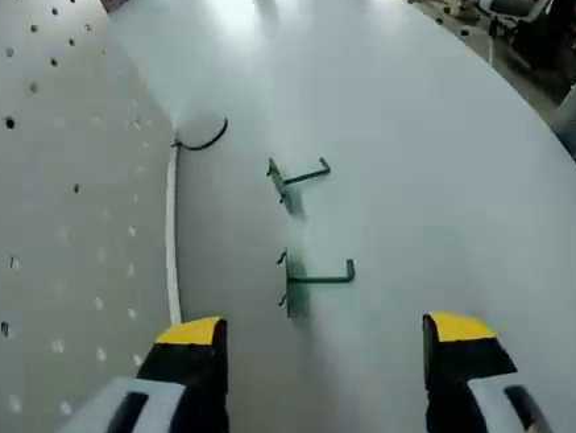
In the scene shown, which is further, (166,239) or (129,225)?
(166,239)

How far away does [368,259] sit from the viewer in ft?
0.552

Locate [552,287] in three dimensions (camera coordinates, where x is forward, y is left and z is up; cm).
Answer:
(12.0, -17.6, -5.5)

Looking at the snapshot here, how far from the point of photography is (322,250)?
0.179 m

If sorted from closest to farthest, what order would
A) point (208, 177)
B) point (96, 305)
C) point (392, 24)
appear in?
1. point (96, 305)
2. point (208, 177)
3. point (392, 24)

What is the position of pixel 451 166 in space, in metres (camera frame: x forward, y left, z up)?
(0.181, -0.122, 0.035)

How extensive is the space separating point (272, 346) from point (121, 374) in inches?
3.58

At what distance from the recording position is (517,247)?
0.141m

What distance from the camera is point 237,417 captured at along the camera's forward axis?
5.54 inches

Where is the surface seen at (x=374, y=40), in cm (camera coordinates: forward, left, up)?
(27.6, -10.0, 21.1)

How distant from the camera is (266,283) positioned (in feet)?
0.583

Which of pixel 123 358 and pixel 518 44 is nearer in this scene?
pixel 123 358

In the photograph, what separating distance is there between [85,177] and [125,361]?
0.320 ft

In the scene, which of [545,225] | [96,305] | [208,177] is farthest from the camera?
[208,177]

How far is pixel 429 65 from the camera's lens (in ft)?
0.776

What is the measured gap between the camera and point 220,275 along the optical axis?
0.187 metres

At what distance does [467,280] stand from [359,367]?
8.4 cm

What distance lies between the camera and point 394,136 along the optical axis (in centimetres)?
20.4

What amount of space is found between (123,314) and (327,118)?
0.700 ft

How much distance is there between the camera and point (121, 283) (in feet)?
0.441

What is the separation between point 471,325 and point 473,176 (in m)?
0.135

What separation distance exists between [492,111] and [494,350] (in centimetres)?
22.6
